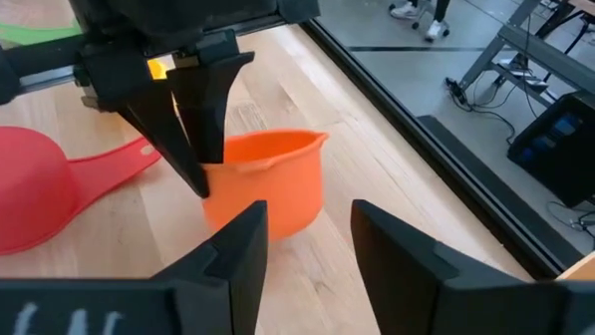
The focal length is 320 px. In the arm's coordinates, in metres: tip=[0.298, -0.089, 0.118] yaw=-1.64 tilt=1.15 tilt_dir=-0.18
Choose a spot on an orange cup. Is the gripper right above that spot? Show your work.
Orange cup: at (270, 170)
Where the gripper would land: (244, 332)
Gap right in the image ≈ -0.006 m (as if seen from straight overhead; perspective puts the point's pixel right of the landing spot)
Gap up in the image ≈ 0.052 m
Image right, in the arm's axes = (cos(yaw), sin(yaw)) = (cos(-1.64), sin(-1.64)) = (-0.069, -0.998)
Image up, in the arm's axes = (-sin(yaw), cos(yaw)) = (0.998, -0.069)
Move = gap right × image right + gap up × image up = -0.006 × (-0.069, -0.998) + 0.052 × (0.998, -0.069) = (0.052, 0.002) m
Target = tip + move = (0.298, -0.089) + (0.052, 0.002) = (0.350, -0.087) m
Distance to move = √(0.052² + 0.002²) = 0.052 m
Lined up (within 0.02 m)? 0.052 ≥ 0.02, so no
